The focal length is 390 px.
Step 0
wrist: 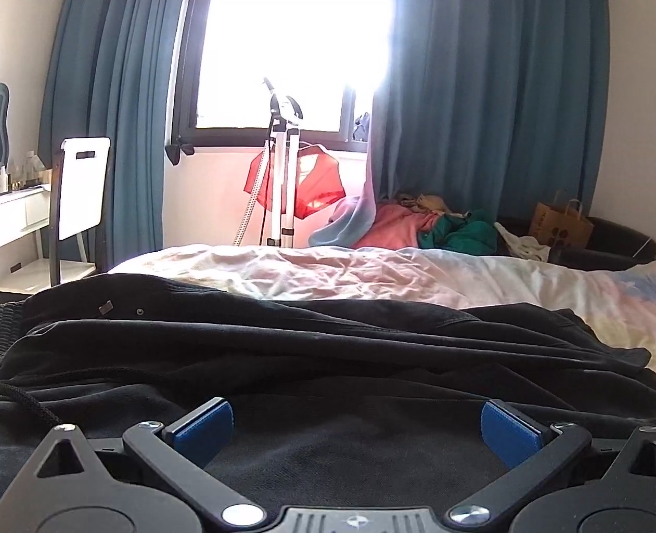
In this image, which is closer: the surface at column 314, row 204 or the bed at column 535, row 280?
bed at column 535, row 280
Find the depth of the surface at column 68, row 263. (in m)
1.45
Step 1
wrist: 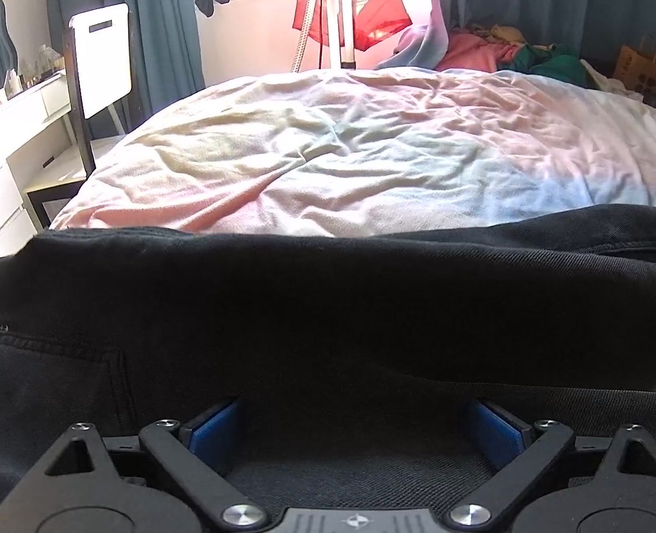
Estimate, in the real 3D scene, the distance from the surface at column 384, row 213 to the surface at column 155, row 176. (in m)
0.26
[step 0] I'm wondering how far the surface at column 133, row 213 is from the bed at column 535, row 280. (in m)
1.76
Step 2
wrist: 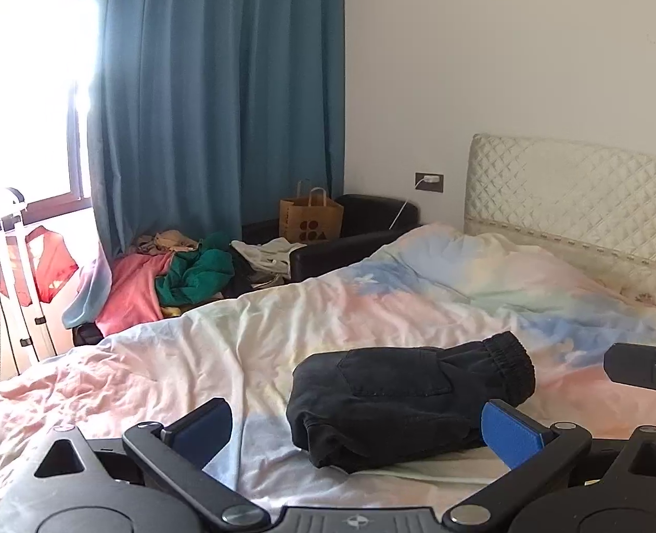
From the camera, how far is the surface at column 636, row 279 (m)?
1.03
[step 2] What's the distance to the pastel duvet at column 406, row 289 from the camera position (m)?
1.10
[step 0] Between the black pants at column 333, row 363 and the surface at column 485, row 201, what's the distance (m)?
1.76
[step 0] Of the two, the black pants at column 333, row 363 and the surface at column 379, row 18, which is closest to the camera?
black pants at column 333, row 363
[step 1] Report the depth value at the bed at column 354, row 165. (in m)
0.39
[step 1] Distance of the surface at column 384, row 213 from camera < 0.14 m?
no
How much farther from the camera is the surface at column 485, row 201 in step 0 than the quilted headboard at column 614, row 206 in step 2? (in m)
0.83
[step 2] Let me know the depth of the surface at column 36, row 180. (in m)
1.54
